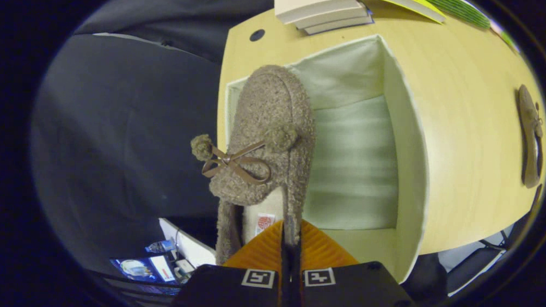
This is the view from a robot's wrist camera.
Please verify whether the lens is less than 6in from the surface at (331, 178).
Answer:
no
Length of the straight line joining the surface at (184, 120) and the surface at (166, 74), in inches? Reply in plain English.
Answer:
The straight-line distance between the surface at (184, 120) and the surface at (166, 74) is 11.0in.
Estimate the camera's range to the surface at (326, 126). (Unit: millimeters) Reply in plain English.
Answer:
Measured from the camera, the surface at (326, 126) is 298mm away.
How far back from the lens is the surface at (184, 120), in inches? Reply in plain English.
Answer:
The surface at (184, 120) is at a depth of 30.3in.
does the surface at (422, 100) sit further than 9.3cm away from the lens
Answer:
yes
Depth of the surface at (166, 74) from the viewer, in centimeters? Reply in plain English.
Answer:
The surface at (166, 74) appears at a camera distance of 60.9cm.
